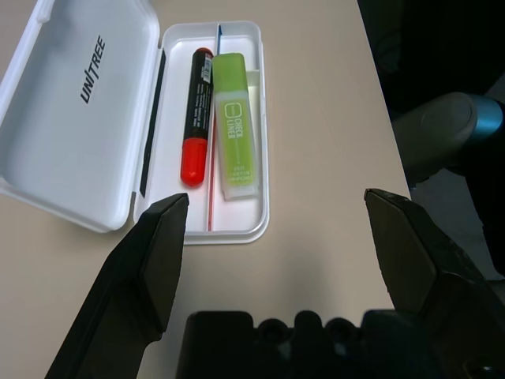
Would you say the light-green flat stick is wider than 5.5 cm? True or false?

false

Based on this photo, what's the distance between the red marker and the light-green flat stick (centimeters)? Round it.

About 3 cm apart.

